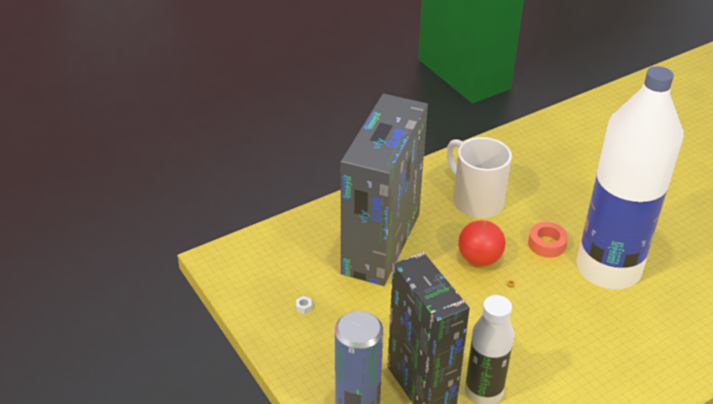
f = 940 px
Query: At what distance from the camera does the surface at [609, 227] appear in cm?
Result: about 119.0 centimetres
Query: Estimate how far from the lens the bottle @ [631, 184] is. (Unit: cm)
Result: about 113.6 centimetres
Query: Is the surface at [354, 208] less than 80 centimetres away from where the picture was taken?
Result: no
